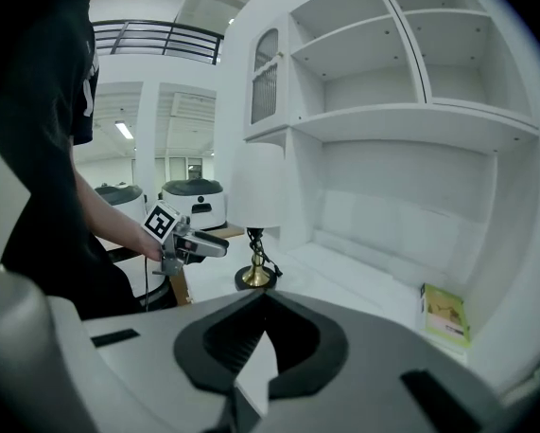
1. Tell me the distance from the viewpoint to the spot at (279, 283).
41.0 cm.
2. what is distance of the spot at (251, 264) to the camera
49.8 cm.
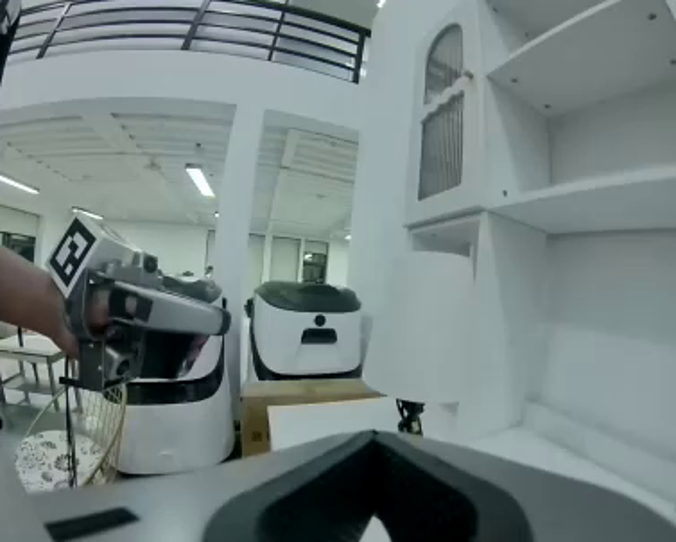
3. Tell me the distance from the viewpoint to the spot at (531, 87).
45.1 cm.
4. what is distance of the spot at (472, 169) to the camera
48.7 cm.
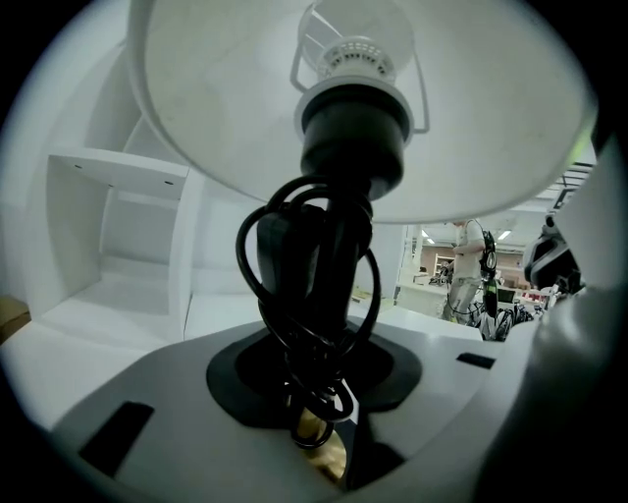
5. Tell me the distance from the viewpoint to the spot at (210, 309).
26.7 cm.
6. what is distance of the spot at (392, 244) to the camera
60.8 cm.
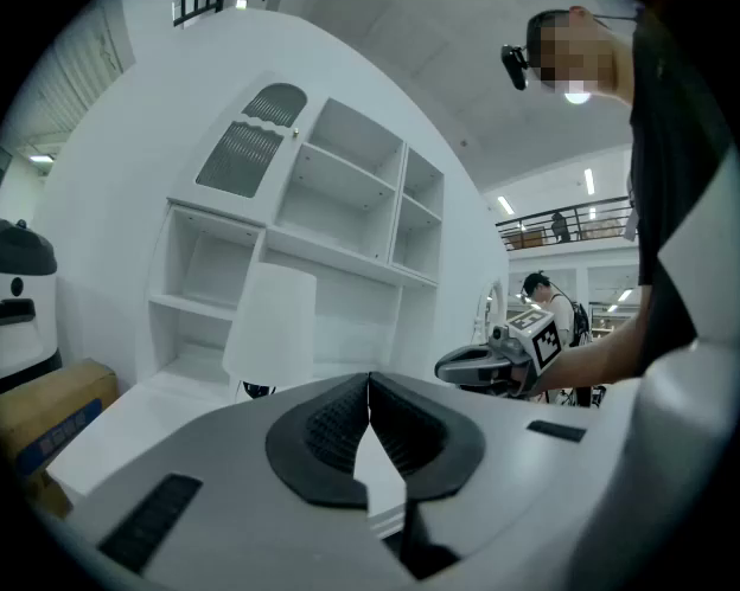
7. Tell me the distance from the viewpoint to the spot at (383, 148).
72.3 cm.
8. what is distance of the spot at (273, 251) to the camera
64.0 cm.
